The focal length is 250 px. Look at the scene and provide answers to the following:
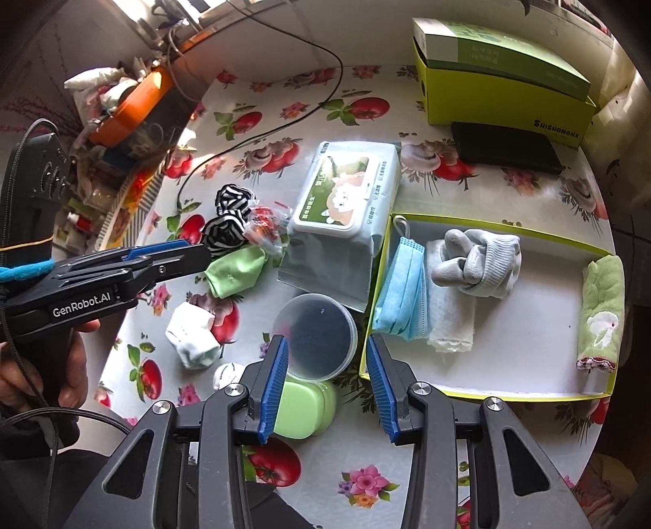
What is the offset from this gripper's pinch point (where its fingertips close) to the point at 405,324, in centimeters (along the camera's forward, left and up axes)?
(6.7, -6.5, -0.3)

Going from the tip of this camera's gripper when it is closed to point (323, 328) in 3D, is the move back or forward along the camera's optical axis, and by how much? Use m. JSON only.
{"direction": "forward", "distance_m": 0.063}

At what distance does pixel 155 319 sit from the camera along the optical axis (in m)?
0.343

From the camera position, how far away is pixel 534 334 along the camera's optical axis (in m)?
0.175

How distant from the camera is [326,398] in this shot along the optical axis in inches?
7.53

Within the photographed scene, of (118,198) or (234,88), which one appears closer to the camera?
(234,88)

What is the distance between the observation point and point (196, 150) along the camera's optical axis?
42.3 centimetres

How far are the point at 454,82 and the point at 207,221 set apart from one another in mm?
408

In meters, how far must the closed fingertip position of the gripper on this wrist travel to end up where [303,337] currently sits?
0.070

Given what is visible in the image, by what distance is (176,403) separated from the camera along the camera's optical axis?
283mm

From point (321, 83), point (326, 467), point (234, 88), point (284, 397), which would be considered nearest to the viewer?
point (284, 397)

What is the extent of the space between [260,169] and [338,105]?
0.176m

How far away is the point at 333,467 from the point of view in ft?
0.662

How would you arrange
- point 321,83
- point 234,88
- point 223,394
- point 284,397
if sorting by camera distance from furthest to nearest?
point 234,88
point 321,83
point 284,397
point 223,394

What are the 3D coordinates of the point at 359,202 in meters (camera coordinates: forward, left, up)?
(0.205, -0.029, 0.062)

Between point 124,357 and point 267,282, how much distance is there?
347 mm

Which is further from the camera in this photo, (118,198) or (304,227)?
(118,198)

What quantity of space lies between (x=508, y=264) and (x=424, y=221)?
0.298 ft

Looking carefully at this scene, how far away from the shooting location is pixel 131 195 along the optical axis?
1.715 ft

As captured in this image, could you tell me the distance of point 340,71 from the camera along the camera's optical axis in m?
0.386

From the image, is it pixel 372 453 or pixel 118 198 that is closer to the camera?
pixel 372 453

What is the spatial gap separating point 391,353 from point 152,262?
8.16 inches

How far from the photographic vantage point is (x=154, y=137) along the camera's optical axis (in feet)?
1.537

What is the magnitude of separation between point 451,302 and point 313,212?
0.143 metres

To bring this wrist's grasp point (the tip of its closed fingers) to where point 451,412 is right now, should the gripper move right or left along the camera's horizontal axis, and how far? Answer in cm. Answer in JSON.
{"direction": "right", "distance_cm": 3.9}

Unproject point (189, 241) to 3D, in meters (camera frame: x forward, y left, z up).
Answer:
(0.361, 0.220, 0.056)

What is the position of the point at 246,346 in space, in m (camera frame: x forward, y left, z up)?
(0.273, 0.091, -0.081)
